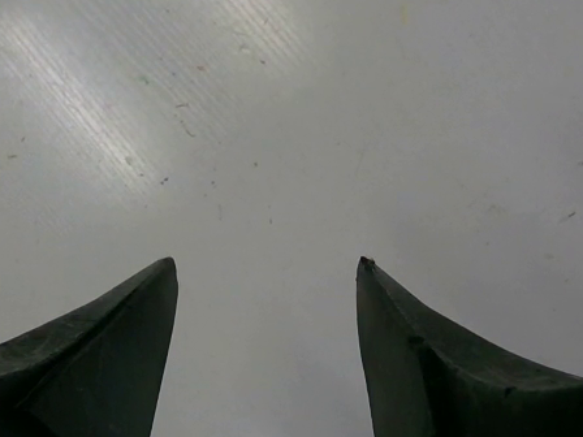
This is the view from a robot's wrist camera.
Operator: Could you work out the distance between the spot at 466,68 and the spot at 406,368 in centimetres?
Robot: Just about 29 cm.
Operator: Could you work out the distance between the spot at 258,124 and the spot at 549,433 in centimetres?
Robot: Just about 31 cm.
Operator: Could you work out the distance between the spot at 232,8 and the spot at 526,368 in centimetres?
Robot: Just about 31 cm.
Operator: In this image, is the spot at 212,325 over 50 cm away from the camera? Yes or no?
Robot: No.
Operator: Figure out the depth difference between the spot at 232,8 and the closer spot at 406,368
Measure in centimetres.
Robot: About 24 cm further away.
